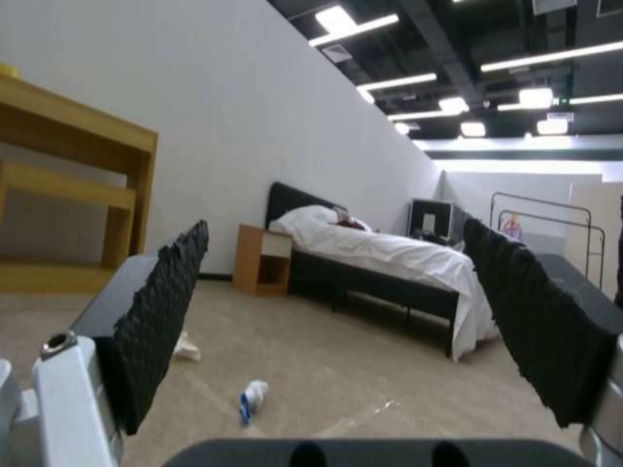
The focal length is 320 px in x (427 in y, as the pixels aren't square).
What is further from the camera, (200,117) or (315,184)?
(315,184)

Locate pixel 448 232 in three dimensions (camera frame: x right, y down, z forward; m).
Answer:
(2.225, -0.018, 5.134)

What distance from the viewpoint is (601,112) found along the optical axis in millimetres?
6410

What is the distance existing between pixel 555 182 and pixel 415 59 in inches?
125.06

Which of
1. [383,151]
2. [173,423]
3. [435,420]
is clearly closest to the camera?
[173,423]

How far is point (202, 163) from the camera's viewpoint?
9.008 ft

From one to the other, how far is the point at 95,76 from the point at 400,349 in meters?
2.440

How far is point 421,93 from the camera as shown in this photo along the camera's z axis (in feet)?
24.493

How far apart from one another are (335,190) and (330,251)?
4.965 feet

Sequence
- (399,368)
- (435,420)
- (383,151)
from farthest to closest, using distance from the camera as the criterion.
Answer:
(383,151)
(399,368)
(435,420)

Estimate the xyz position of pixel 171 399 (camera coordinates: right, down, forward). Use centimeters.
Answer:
(-43.3, 38.2, 96.9)

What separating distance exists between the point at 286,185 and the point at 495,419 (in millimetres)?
2597

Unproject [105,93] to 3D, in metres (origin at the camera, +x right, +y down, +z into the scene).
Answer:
(-1.433, -0.731, 2.186)

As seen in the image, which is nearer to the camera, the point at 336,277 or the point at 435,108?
the point at 336,277

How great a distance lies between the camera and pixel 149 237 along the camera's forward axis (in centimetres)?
244.2

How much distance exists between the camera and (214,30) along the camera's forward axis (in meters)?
2.757

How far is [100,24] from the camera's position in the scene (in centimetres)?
213.8

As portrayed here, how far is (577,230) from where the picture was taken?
184.81 inches

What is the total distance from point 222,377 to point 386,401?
0.642 meters

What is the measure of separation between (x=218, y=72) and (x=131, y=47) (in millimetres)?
714

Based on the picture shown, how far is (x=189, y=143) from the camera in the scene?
265.3 cm

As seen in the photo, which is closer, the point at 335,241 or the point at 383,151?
the point at 335,241

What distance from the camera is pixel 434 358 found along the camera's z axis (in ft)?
6.482
